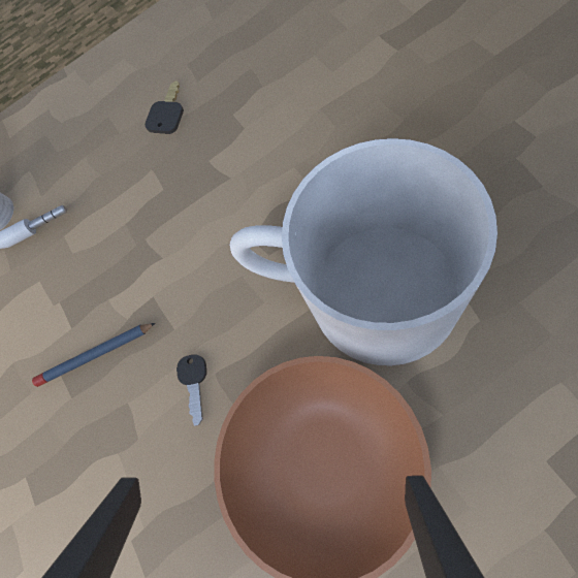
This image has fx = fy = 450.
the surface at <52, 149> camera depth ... 36.5 centimetres
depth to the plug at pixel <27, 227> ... 33.1 centimetres
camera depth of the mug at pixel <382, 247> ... 27.8 centimetres
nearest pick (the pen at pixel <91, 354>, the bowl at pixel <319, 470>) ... The bowl
